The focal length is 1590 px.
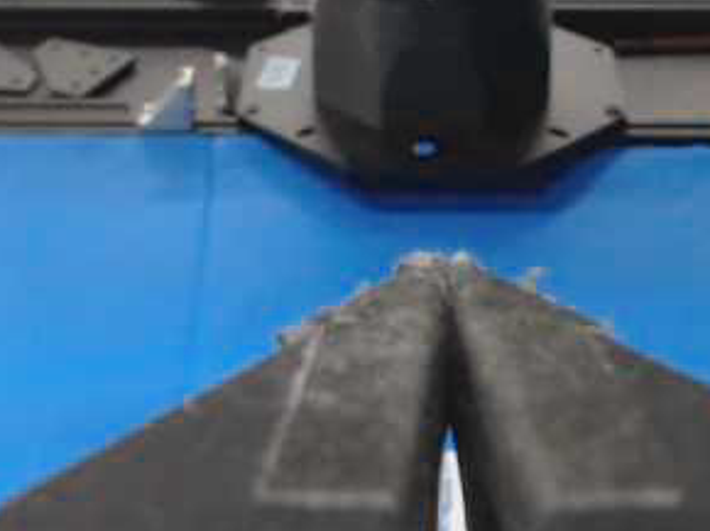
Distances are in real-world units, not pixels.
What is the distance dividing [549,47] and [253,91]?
0.514 feet

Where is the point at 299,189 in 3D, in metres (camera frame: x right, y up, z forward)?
(-0.027, 0.037, 0.786)

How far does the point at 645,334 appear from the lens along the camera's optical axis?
673 millimetres

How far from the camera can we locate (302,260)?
0.729m

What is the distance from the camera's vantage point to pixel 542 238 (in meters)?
0.742

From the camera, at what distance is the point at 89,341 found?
676 mm

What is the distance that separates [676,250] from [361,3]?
0.185m

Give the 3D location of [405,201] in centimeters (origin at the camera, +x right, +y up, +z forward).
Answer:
(2.4, 3.1, 77.4)

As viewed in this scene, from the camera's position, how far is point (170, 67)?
2.960 feet

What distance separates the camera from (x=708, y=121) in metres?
0.831

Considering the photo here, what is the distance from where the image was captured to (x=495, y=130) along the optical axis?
0.768 metres

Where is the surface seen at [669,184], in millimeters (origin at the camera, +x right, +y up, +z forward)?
(156, 40, 784)

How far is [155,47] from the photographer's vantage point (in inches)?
36.43

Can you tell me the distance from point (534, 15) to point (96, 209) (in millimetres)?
230

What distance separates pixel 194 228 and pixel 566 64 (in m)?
0.226

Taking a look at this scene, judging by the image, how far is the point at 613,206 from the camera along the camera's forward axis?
76.6 centimetres
